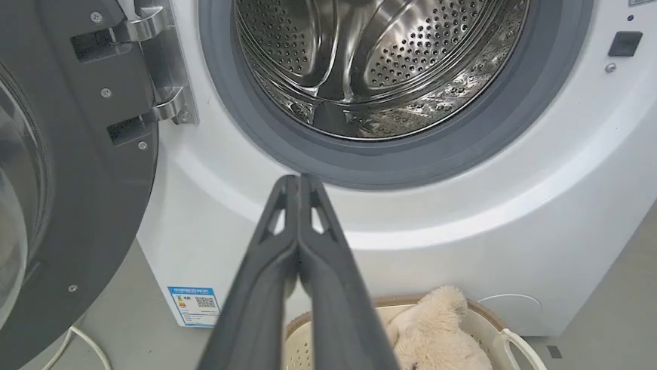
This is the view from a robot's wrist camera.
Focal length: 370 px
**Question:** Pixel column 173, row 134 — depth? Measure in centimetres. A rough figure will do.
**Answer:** Around 38 cm.

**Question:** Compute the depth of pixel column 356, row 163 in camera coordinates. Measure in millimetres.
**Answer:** Around 438 mm.

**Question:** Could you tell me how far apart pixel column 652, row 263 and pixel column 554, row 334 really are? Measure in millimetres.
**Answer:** Around 317 mm.

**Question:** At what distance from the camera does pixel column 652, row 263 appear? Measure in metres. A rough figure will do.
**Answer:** Around 0.73 m.

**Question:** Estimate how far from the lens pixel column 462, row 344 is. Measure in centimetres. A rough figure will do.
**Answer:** Around 42 cm.

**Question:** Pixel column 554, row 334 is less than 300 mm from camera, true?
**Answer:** No.

